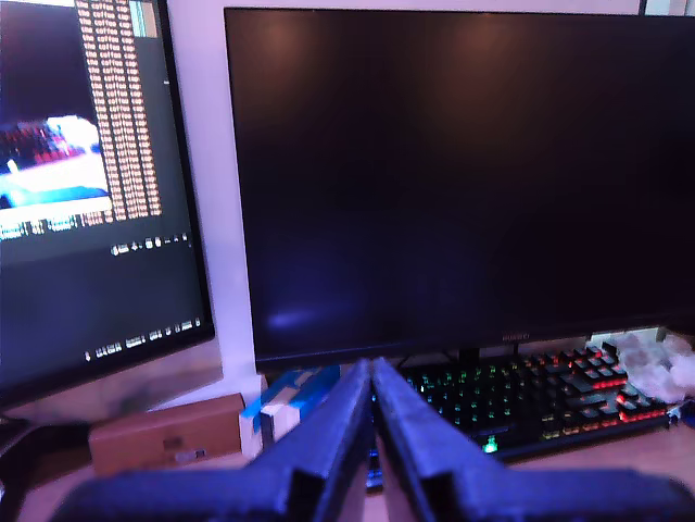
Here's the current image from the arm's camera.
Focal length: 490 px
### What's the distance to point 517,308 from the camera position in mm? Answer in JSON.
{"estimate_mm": 495}

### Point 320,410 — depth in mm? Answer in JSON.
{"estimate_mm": 98}

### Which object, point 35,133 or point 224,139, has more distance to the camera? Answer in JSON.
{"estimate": "point 224,139"}

